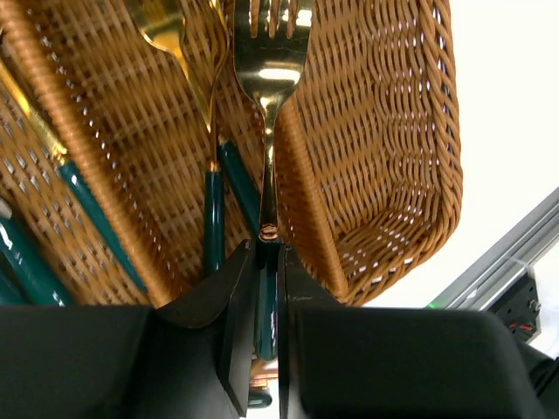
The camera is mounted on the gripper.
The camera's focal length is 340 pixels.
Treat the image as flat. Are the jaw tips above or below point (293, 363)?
Above.
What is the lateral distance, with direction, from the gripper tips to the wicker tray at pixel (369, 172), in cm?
Right by 7 cm.
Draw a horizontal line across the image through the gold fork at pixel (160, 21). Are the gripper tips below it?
Yes.
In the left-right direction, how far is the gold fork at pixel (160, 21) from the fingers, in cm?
Left by 5 cm.
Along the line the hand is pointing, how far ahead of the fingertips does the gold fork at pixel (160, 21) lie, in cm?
9 cm.
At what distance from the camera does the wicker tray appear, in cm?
25 cm.
